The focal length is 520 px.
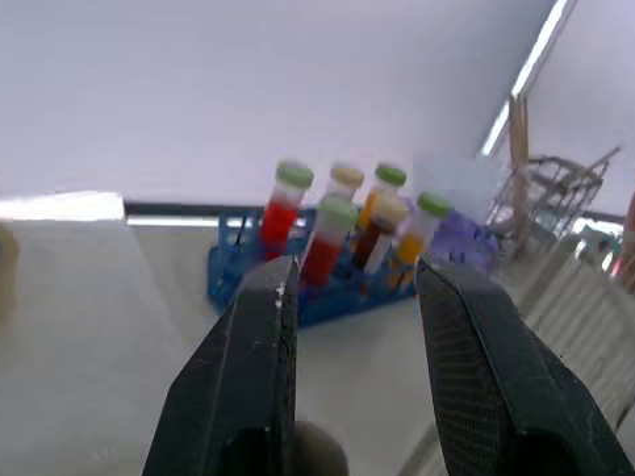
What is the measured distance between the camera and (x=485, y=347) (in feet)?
0.225

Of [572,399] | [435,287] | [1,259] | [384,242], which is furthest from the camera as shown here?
[384,242]

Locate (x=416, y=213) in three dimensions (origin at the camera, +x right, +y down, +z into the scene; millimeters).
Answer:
(98, -24, 517)

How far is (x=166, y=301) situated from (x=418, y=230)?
0.818 feet

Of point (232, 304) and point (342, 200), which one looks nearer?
point (232, 304)

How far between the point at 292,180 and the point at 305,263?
7.9 cm

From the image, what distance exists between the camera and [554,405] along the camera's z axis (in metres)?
0.061

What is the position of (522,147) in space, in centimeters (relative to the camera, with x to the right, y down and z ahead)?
(29.8, -13.1, 75.2)

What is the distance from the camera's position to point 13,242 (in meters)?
0.390

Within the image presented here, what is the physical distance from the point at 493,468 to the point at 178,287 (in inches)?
17.73

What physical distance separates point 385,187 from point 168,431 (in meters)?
0.489

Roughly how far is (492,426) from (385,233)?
45.3cm

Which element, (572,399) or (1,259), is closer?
(572,399)

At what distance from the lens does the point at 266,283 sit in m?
0.083

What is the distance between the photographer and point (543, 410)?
2.39 inches

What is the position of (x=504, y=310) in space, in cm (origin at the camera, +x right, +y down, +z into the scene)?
(2.7, 1.1, 7.5)

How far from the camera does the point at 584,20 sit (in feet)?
2.859

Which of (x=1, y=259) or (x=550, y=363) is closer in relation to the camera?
(x=550, y=363)

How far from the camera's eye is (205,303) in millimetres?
479

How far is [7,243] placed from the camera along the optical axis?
1.269 ft

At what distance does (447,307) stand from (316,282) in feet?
1.356

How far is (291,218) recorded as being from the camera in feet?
1.601

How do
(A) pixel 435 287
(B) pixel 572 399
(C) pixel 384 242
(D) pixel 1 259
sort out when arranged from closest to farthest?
1. (B) pixel 572 399
2. (A) pixel 435 287
3. (D) pixel 1 259
4. (C) pixel 384 242
